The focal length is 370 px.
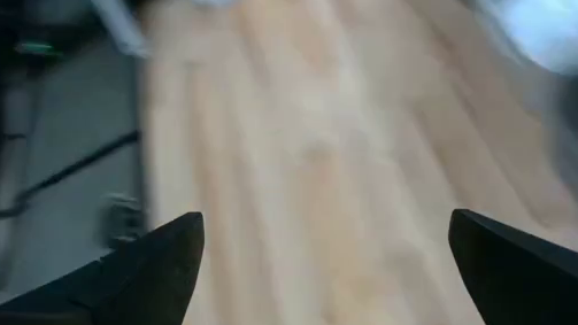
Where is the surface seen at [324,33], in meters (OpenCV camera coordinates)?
(0.043, -0.152, 0.444)

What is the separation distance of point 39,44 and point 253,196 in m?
0.58

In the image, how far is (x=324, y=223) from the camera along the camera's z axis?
34.8 centimetres

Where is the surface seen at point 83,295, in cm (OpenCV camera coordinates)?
(-3.3, 2.2, 6.1)

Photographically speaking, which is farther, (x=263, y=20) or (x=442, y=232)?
(x=263, y=20)

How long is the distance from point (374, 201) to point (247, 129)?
0.576 feet

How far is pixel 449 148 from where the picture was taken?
1.067 ft

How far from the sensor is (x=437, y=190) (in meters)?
0.32

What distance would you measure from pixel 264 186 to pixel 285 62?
158 mm

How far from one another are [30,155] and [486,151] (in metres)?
0.66

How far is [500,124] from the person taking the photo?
0.31m

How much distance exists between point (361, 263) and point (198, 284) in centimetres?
17.0

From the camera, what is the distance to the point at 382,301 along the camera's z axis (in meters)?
0.30

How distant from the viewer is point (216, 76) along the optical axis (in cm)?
49.7

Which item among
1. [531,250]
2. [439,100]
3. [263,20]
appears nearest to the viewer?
[531,250]

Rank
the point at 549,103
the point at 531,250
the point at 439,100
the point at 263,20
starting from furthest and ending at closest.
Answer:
1. the point at 263,20
2. the point at 439,100
3. the point at 549,103
4. the point at 531,250

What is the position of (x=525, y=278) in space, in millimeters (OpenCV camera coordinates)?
(53, 26, 81)

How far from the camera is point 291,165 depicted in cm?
39.0

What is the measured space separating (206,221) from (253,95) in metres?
0.16

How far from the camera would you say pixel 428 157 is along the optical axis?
0.33 metres

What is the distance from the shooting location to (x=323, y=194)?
0.36 m

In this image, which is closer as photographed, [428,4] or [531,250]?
[531,250]
